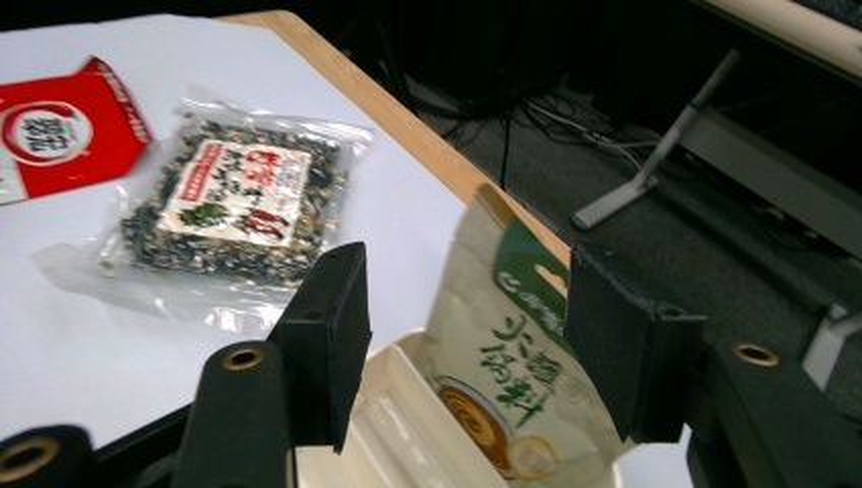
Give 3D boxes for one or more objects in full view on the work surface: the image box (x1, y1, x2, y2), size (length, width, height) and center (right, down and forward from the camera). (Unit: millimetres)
1. clear bag of grains: [102, 102, 372, 289], [208, 173, 19], [-157, -52, 396] mm

